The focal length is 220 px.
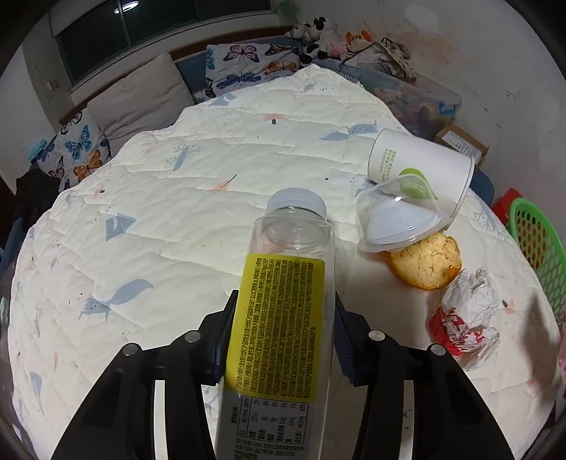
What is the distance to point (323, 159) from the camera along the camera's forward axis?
0.700ft

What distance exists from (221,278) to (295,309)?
8.4 centimetres

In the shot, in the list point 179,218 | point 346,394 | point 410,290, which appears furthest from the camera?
point 179,218

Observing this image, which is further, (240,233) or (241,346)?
(240,233)

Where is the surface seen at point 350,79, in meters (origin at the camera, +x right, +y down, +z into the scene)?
(0.357, -0.839, 0.864)

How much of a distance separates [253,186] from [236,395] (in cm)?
17.3

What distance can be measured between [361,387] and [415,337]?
0.049 m

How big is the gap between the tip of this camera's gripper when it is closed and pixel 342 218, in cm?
8.2

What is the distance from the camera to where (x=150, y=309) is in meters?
0.142

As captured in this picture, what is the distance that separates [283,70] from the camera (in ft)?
3.371

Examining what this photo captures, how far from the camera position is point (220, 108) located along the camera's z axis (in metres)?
0.294

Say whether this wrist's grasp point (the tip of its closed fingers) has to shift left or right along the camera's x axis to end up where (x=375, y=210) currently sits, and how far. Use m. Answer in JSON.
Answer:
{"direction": "right", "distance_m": 0.054}

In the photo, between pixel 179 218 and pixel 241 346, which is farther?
pixel 179 218

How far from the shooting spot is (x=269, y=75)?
3.317 ft

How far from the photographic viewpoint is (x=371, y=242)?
0.121m

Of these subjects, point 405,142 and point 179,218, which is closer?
point 405,142

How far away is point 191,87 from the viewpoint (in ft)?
3.307

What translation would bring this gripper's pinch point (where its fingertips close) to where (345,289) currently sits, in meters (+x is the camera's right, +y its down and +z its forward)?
(0.043, -0.002, 0.010)

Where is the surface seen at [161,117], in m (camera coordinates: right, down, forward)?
(-0.685, -0.698, 0.948)

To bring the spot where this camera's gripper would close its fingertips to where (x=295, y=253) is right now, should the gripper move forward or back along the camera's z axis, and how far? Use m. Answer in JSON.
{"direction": "back", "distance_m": 0.030}

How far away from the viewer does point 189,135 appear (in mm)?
272

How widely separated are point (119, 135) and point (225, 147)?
1.225 meters

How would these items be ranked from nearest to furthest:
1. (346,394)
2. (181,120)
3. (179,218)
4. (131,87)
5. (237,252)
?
1. (346,394)
2. (237,252)
3. (179,218)
4. (181,120)
5. (131,87)

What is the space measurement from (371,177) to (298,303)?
13.7cm

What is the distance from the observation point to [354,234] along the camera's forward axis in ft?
0.532

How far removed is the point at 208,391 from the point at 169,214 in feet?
0.527

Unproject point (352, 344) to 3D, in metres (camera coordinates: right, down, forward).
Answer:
(0.027, 0.040, 0.074)
